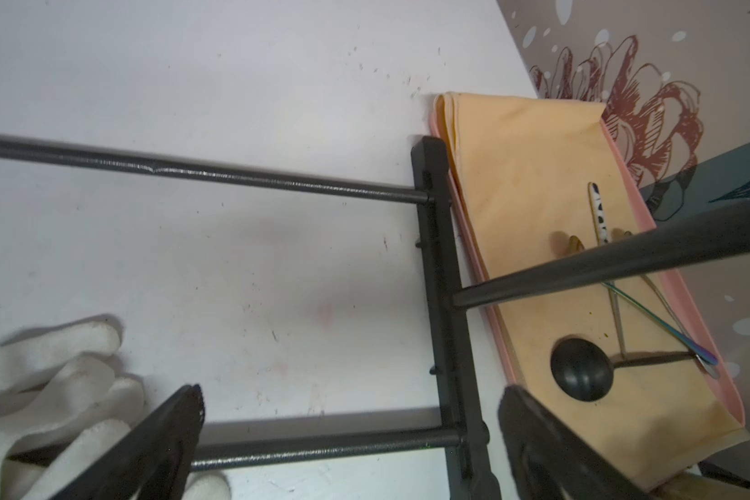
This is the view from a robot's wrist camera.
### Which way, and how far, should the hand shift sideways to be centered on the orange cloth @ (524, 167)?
198 millimetres to the right.

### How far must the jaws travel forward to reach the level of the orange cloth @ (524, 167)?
278 millimetres.

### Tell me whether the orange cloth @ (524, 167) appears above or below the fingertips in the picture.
Above.

